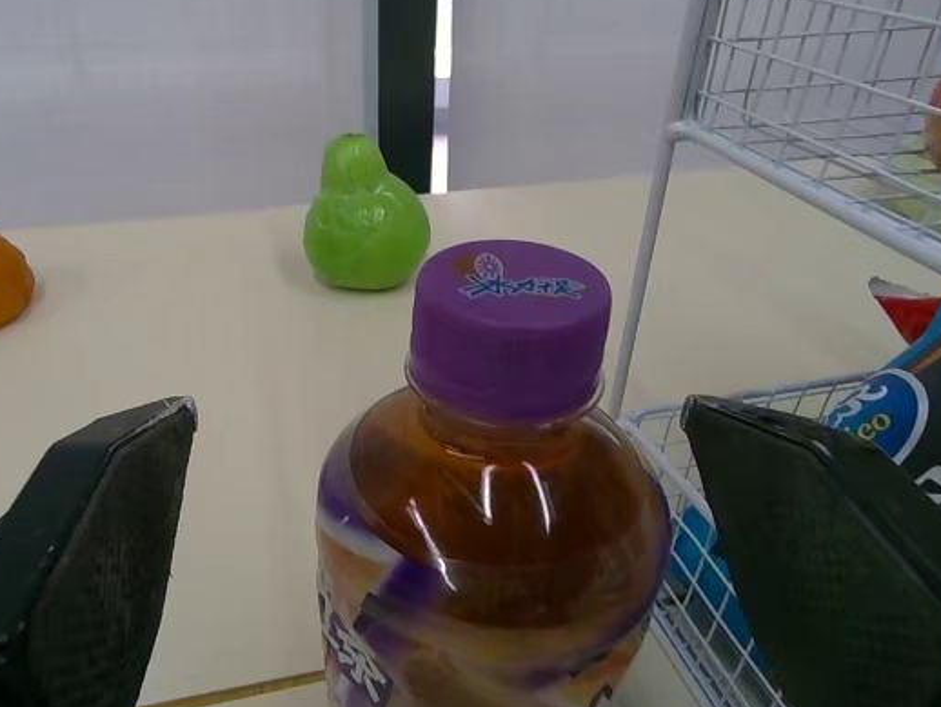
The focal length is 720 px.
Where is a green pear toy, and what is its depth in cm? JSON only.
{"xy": [366, 231], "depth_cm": 40.4}
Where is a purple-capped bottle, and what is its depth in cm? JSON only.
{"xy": [495, 522], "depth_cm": 10.1}
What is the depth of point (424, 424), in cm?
10.7
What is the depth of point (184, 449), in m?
0.097
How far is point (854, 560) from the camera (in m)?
0.066
